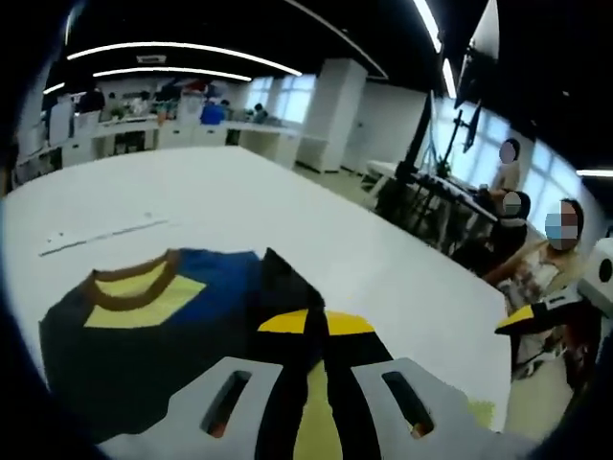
Does the garment at (277,287) sit beyond the 7 cm mark from the camera? True or false?

true

Of the two, the point at (409,100) and the point at (201,351), which one is farther back?

That would be the point at (409,100).

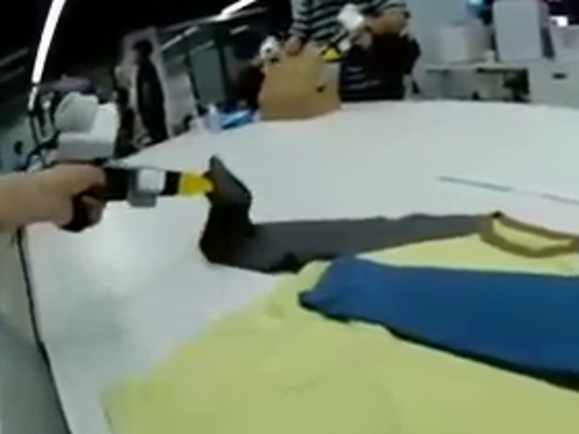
Does the point at (519,221) sit beyond the 60 cm mark from the camera? True or false?

false

Of the two, the point at (254,3) and the point at (61,202), which one is farther back?

That would be the point at (254,3).

